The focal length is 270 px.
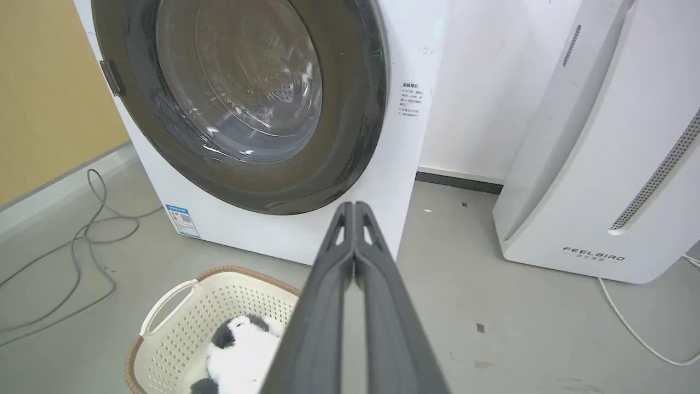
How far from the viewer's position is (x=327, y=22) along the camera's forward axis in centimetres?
31.8

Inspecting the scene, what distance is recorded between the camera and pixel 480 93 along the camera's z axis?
2.647 feet

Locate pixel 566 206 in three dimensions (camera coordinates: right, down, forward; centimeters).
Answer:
(47.9, 2.7, 58.2)

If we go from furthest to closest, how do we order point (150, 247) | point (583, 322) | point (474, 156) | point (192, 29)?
point (474, 156) > point (150, 247) > point (583, 322) > point (192, 29)

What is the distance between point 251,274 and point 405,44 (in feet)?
1.54

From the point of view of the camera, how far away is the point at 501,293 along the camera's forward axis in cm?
67.0

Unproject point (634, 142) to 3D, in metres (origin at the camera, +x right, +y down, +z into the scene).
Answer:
(0.516, -0.093, 0.464)

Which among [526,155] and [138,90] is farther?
[526,155]

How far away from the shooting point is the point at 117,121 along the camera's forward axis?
104.1cm

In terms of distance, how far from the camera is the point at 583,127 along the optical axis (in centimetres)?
49.8

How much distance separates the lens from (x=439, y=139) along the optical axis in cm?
92.4

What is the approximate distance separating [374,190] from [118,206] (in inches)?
36.28

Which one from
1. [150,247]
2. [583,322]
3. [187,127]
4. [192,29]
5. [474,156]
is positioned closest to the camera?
[192,29]

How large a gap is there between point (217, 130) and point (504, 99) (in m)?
0.79

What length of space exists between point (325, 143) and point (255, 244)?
0.39 meters

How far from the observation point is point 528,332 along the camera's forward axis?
0.59 m

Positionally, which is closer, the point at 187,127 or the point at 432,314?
the point at 187,127

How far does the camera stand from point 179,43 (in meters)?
0.44

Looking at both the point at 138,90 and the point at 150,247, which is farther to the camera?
the point at 150,247

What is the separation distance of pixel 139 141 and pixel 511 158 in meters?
1.05

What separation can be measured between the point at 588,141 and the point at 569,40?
22.8 cm

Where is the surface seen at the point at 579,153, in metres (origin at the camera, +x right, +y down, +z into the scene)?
(0.445, -0.078, 0.507)

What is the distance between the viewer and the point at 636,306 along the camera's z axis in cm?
63.6
